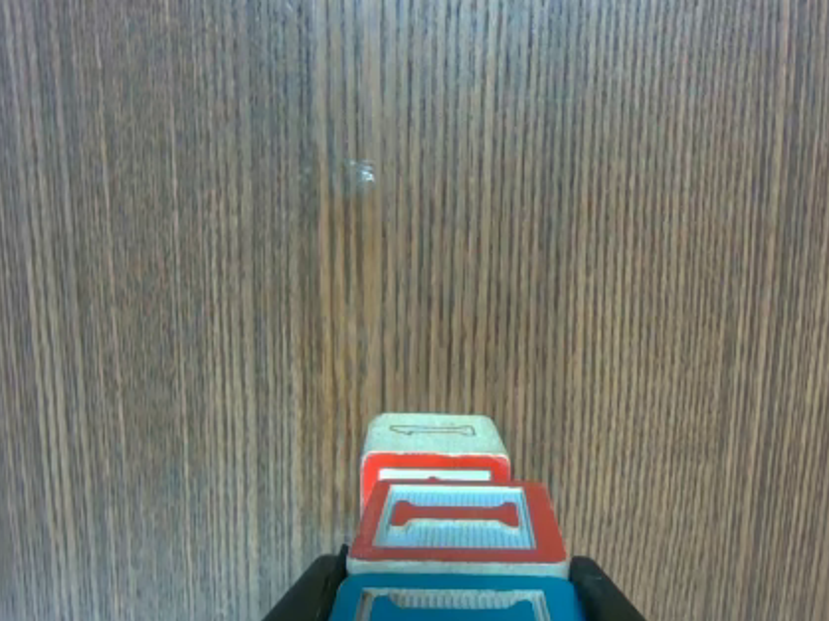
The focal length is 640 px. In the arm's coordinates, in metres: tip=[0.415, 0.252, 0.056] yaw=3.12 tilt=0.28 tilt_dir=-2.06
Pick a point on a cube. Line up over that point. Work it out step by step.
Cube: at (424, 445)
Going straight down, the gripper lands at: (427, 448)
Offset right in the image ≈ -0.002 m
Offset up in the image ≈ 0.008 m
Image right, in the arm's axes = (cos(yaw), sin(yaw)) = (cos(3.12), sin(3.12)) = (-1.000, 0.022)
Image up, in the arm's axes = (-sin(yaw), cos(yaw)) = (-0.022, -1.000)
Move = offset right × image right + offset up × image up = -0.002 × (-1.000, 0.022) + 0.008 × (-0.022, -1.000) = (0.002, -0.008) m
Target = tip + move = (0.415, 0.252) + (0.002, -0.008) = (0.417, 0.244) m
Length of the move = √(0.002² + (-0.008)²) = 0.008 m
Lined up before moving (within 0.02 m)? 0.008 < 0.02, so yes
